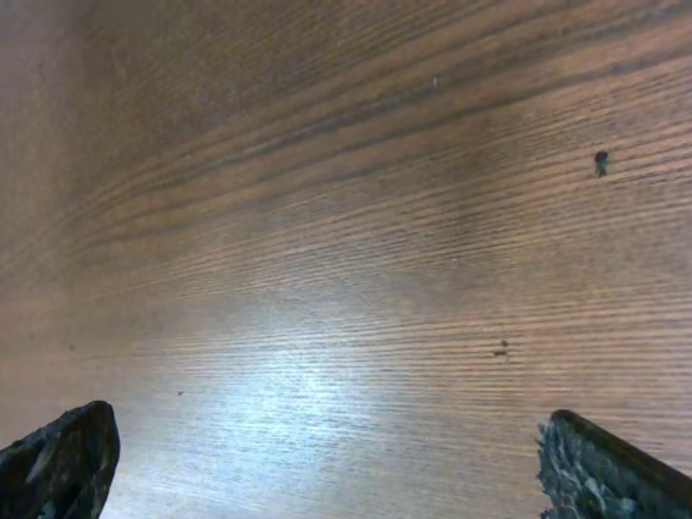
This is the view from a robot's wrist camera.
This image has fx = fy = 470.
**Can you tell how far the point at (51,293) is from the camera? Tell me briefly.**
Roughly 13.3 inches.

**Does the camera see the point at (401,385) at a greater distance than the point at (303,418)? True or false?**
False.

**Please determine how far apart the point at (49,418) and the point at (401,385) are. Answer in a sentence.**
The distance is about 14.5 inches.

